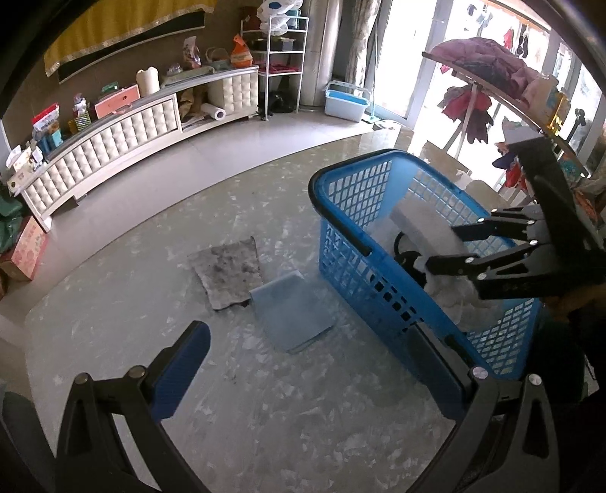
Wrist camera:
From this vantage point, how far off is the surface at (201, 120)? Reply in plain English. It's about 47.8 in away.
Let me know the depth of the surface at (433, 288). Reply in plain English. Depth: 7.4 in.
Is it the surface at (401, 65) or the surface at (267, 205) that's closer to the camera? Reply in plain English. It looks like the surface at (267, 205) is nearer.
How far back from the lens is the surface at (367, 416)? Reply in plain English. Somewhere near 7.7 in.
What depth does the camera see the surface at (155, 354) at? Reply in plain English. I'd say 8.1 in.
